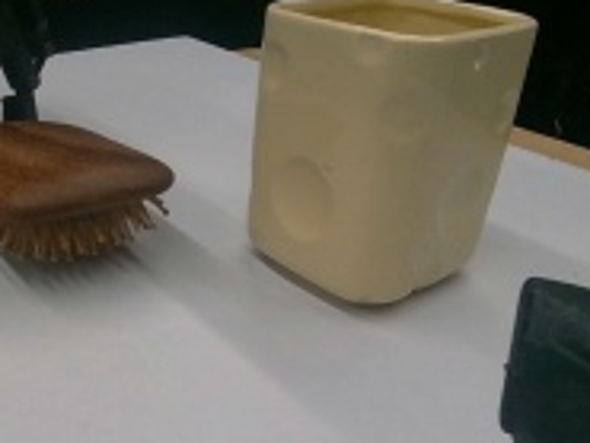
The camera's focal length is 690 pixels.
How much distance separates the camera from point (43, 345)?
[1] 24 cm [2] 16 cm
1
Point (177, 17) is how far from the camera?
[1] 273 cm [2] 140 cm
2
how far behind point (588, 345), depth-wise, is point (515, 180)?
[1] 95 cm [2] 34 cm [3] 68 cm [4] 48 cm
2
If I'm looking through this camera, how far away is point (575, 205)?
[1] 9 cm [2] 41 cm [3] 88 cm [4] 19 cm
2
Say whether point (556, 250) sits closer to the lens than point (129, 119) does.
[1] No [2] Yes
2
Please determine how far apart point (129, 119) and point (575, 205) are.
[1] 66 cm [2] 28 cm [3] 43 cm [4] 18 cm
2
